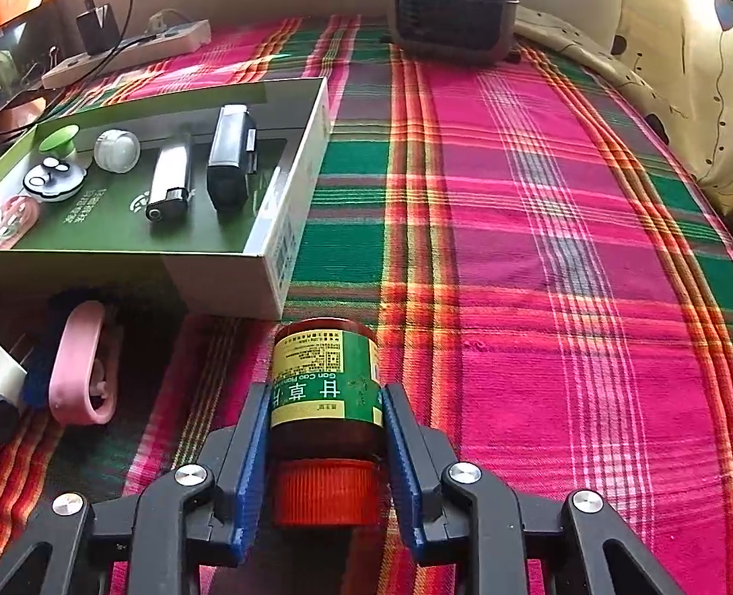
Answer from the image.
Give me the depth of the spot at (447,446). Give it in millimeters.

approx. 93 millimeters

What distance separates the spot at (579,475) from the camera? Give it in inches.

approx. 4.5 inches

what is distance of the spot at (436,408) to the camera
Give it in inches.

approx. 5.2 inches

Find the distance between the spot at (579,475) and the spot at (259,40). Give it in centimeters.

approx. 49.5 centimeters

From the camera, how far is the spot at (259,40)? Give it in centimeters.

approx. 40.2 centimeters

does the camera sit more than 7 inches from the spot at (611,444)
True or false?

false

